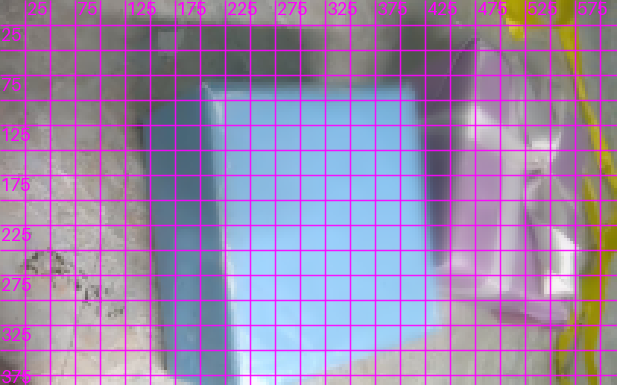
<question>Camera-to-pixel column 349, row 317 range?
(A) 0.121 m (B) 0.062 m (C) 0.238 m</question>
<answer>(C)</answer>
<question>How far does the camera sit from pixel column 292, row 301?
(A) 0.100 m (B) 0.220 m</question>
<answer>(B)</answer>
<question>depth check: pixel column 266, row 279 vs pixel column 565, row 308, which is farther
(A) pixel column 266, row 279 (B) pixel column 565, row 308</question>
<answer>(B)</answer>
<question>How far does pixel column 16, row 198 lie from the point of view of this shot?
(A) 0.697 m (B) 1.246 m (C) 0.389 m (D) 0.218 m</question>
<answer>(D)</answer>
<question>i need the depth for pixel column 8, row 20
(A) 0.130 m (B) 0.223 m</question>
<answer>(B)</answer>
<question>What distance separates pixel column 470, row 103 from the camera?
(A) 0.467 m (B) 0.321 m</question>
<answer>(B)</answer>
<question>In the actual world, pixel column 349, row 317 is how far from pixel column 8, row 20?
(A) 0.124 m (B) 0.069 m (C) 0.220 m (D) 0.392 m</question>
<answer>(C)</answer>
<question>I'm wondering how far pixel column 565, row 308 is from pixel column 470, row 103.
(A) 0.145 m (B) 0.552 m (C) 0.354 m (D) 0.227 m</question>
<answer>(A)</answer>
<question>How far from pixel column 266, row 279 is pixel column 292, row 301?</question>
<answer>0.017 m</answer>
